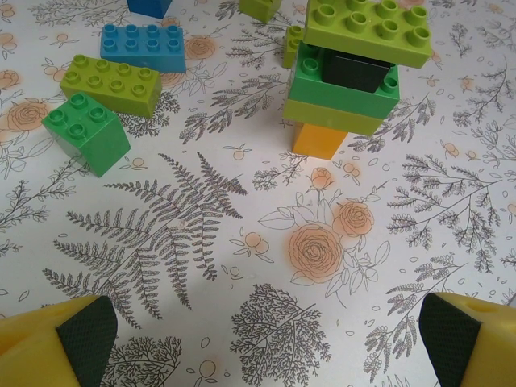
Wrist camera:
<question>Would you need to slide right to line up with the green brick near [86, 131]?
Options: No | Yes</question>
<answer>No</answer>
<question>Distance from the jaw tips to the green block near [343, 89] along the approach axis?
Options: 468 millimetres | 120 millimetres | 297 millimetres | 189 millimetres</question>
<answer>120 millimetres</answer>
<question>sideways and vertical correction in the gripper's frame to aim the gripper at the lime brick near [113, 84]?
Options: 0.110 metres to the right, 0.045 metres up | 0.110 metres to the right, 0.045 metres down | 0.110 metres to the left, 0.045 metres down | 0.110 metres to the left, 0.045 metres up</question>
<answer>0.110 metres to the left, 0.045 metres up</answer>
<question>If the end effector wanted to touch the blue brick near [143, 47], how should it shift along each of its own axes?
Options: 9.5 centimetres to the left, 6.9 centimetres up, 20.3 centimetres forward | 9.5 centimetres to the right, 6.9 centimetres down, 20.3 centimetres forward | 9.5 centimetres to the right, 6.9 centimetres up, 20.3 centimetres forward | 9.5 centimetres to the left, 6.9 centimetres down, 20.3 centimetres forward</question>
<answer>9.5 centimetres to the left, 6.9 centimetres up, 20.3 centimetres forward</answer>
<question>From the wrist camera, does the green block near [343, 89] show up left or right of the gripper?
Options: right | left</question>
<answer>right</answer>
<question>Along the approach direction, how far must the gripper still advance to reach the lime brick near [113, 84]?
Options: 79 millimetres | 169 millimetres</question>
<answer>169 millimetres</answer>
